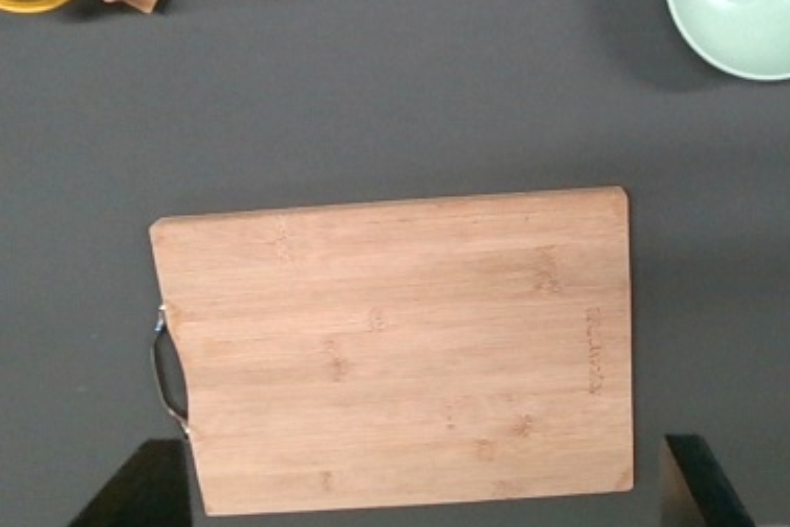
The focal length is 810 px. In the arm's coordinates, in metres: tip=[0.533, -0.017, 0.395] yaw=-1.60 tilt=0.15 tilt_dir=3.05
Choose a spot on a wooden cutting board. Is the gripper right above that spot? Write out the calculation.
Wooden cutting board: at (396, 352)
Going straight down, the gripper lands at: (468, 132)
Offset right in the image ≈ -0.055 m
Offset up in the image ≈ -0.158 m
Image right, in the arm's axes = (cos(yaw), sin(yaw)) = (cos(-1.60), sin(-1.60)) = (-0.029, -1.000)
Image up, in the arm's axes = (-sin(yaw), cos(yaw)) = (1.000, -0.029)
Move = offset right * image right + offset up * image up = -0.055 * (-0.029, -1.000) + (-0.158) * (1.000, -0.029) = (-0.156, 0.060) m
Target = tip + move = (0.533, -0.017) + (-0.156, 0.060) = (0.377, 0.043) m
Distance to move = sqrt((-0.156)^2 + 0.060^2) = 0.167 m
Lined up (within 0.02 m)? 0.167 >= 0.02, so no
